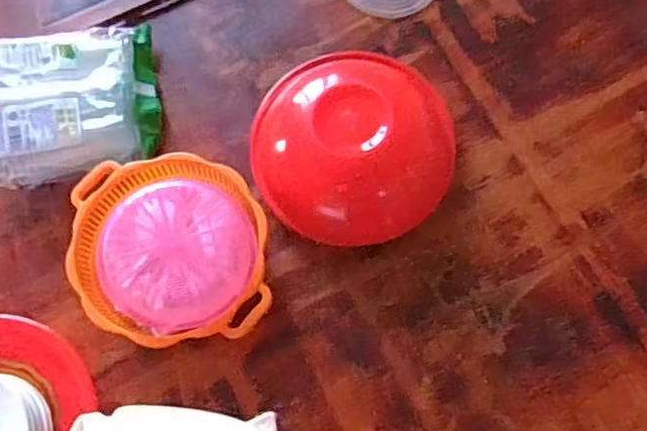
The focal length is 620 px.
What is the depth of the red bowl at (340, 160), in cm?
74.2
